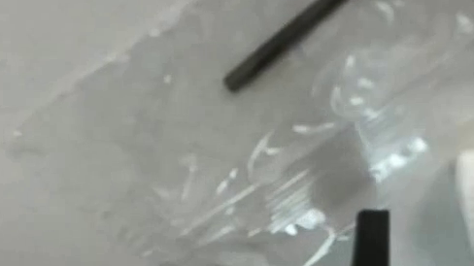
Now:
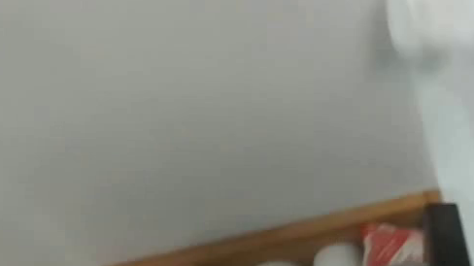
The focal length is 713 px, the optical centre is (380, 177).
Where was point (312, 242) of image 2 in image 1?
out of view
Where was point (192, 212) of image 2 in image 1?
out of view
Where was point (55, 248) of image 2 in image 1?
out of view
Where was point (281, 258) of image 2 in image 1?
out of view
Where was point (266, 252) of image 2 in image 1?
out of view
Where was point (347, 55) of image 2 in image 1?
out of view
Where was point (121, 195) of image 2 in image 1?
out of view
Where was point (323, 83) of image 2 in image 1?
out of view
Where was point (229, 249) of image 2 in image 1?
out of view
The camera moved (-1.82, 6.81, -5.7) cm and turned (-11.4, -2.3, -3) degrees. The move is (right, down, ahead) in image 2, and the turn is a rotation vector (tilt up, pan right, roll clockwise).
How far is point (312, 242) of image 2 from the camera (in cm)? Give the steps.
Same point in image 1: out of view, so can't triangulate
Depth by eye ~ 33.7 cm
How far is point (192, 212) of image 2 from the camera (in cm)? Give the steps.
Same point in image 1: out of view, so can't triangulate
Depth by eye ~ 32.3 cm
